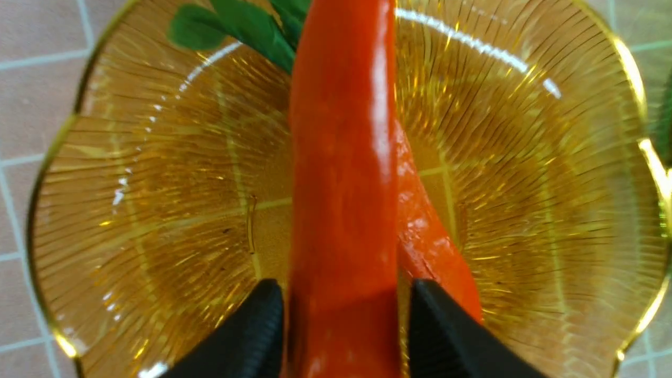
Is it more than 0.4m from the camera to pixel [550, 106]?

no

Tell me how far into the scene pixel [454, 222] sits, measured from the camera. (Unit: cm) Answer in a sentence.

In this image, the depth of pixel [454, 222] is roughly 23.3cm.

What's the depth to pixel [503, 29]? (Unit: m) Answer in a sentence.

Along the camera's viewing axis, pixel [503, 29] is 0.203m out.

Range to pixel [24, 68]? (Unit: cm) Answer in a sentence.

Pixel [24, 68] sits 20.2cm from the camera.

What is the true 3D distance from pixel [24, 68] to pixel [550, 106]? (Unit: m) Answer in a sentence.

The estimated distance from pixel [550, 106] to pixel [24, 68] is 0.231m.

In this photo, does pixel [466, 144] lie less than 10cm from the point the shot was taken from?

no

